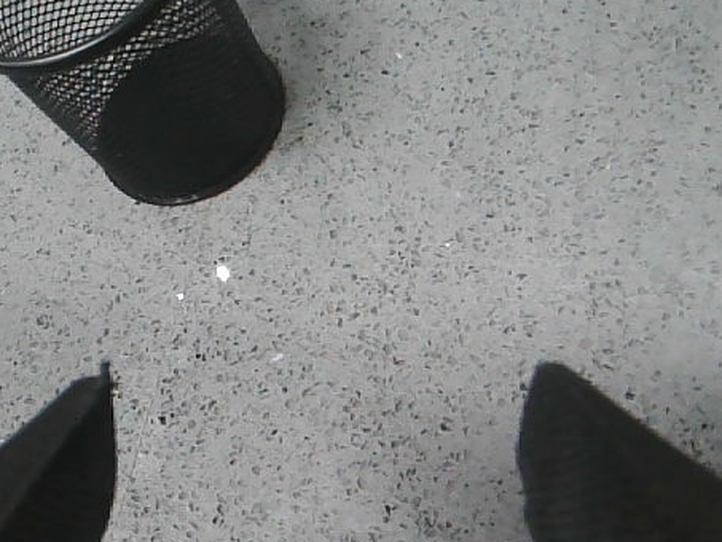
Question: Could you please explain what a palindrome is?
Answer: A palindrome is a word or phrase that reads the same forwards and backwards, such as "level".

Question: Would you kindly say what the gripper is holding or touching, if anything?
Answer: The gripper does not appear to be holding or touching anything.

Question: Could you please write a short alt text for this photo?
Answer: A black mesh container stands on a speckled grey surface, with blurry dark gripper fingers at the lower corners.

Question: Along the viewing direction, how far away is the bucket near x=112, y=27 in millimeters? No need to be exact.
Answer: 215 millimeters

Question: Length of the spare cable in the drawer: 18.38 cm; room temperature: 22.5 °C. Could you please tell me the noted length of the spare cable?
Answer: 18.38 cm

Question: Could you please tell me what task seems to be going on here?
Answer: Unclear, perhaps approaching the mesh container

